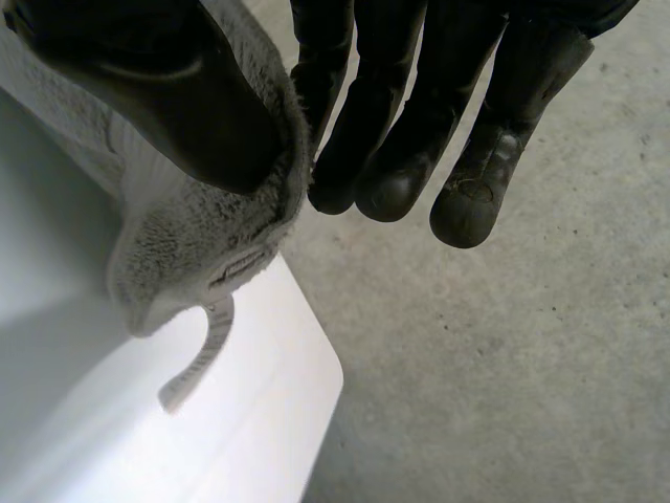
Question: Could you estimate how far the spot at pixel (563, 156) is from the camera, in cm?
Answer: 64.0 centimetres.

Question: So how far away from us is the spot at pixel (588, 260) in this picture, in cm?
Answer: 66.0 centimetres.

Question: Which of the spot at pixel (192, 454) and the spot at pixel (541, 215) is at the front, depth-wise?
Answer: The spot at pixel (192, 454).

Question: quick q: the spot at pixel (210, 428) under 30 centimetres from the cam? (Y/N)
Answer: N.

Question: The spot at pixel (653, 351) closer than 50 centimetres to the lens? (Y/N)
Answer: N.

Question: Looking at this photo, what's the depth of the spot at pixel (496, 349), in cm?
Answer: 72.4 centimetres.

